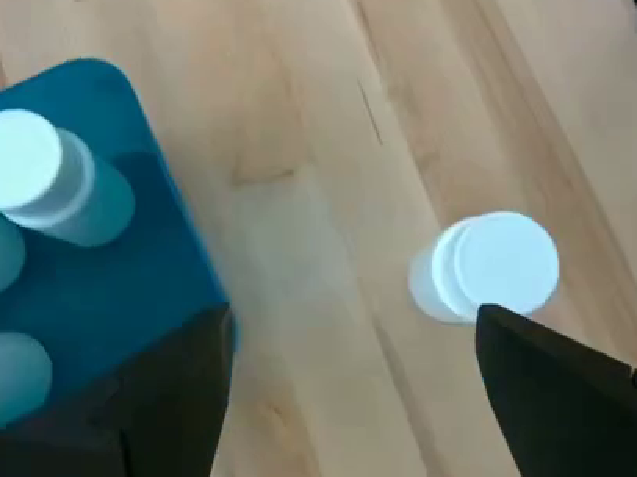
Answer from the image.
(1) Distance of the spot at (598, 324) from the lens in cm? A rough figure will do. Just the number.
Solution: 25
(2) distance camera the spot at (407, 116)
Report lengths in cm. A rough figure will do. Just the number.
Solution: 27
(3) So how far away from us is the spot at (326, 297) in this picture in cm? A rough figure will do. Just the number.
Solution: 25
(4) Tell me the distance between the camera and the spot at (487, 44). Report lengths in cm. A rough figure will do. Just the number.
Solution: 27
(5) Need depth of the spot at (614, 72) from the camera. Report lengths in cm. A rough figure will do. Just the number.
Solution: 27
(6) What depth does the camera see the spot at (393, 8) at in cm? A rough figure will do. Just the number.
Solution: 28
(7) Give an estimate of the distance between the spot at (487, 44) and the spot at (407, 116). Report lengths in cm. A rough figure will do. Just the number.
Solution: 6
(8) What's the depth to the spot at (196, 25) in cm? A rough figure will do. Just the number.
Solution: 27
